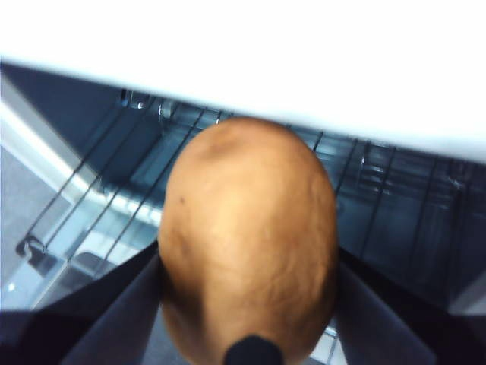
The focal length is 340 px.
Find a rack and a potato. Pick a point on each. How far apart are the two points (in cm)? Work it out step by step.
Rack: at (96, 222), depth: about 25.6 cm
Potato: at (247, 236), depth: about 8.4 cm
Gap across the image: about 11.4 cm
Depth gap = 25.6 - 8.4 = 17.2 cm
Distance = sqrt(gap across the image^2 + depth gap^2) = sqrt(11.4^2 + 17.2^2) = 20.6 cm
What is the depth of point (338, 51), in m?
0.07
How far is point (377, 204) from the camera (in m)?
0.24
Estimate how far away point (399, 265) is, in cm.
22.4
